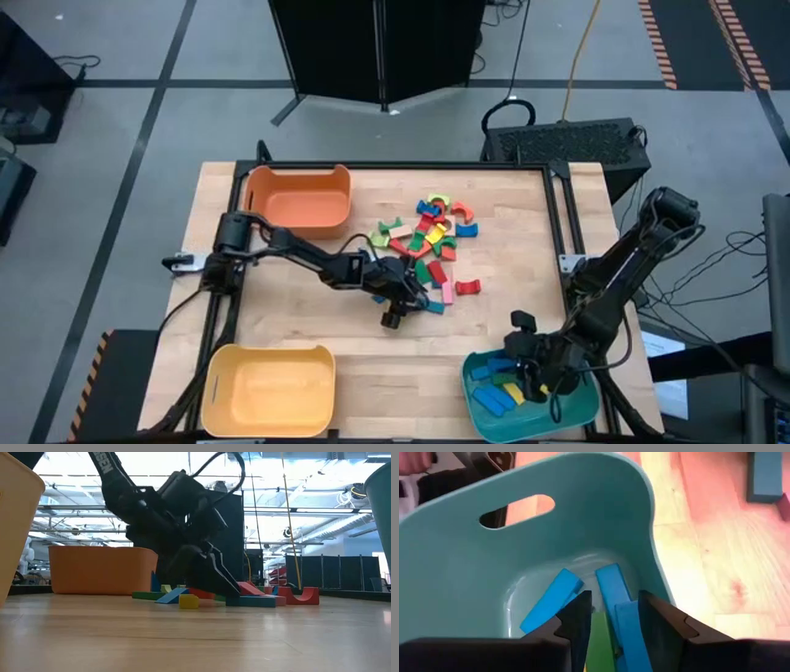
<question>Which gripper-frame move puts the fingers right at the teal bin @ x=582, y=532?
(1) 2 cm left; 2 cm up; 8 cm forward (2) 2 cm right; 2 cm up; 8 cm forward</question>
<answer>1</answer>
